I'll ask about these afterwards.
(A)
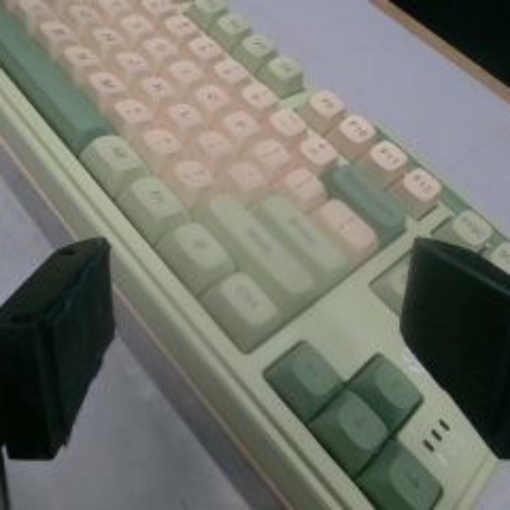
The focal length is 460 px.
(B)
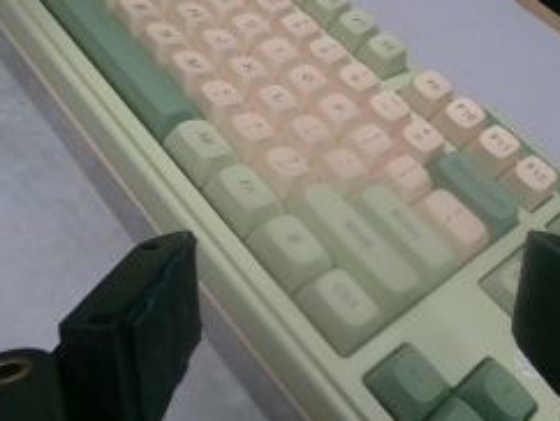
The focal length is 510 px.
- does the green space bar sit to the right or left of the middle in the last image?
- left
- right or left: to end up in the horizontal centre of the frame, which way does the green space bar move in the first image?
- right
